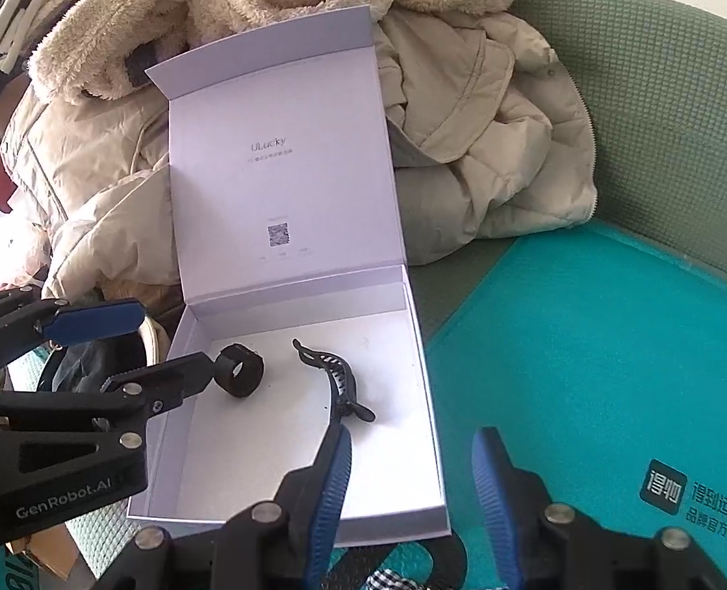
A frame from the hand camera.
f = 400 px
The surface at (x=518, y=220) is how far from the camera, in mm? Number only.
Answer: 440
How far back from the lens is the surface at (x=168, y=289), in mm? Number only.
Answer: 432
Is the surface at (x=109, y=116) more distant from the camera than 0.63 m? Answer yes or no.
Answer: no
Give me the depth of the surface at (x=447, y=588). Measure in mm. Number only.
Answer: 205
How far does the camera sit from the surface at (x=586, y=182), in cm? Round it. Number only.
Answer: 43
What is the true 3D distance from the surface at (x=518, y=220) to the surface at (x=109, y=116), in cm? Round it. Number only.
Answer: 50
